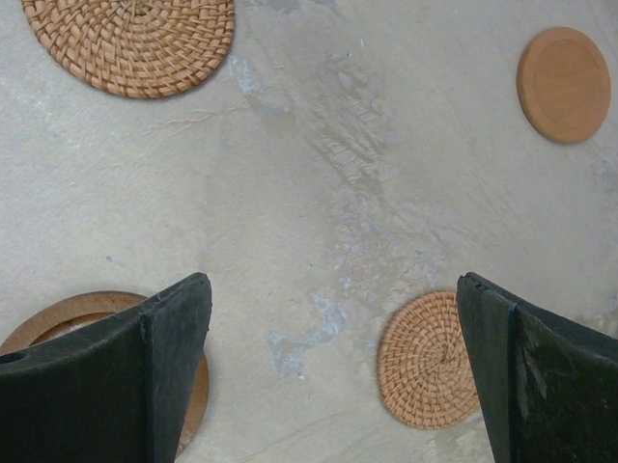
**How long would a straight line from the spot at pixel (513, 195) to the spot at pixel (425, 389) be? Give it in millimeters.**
159 mm

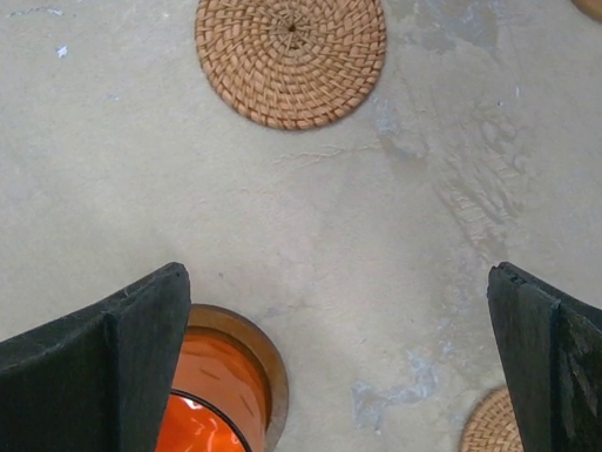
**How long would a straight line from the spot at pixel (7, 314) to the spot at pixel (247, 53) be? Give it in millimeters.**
202 mm

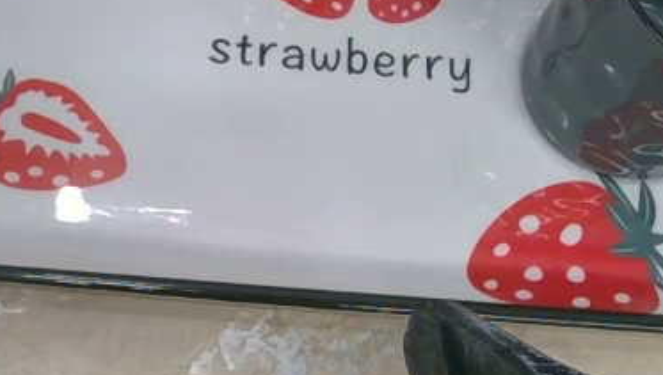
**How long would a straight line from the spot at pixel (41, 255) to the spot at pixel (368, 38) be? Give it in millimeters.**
158 mm

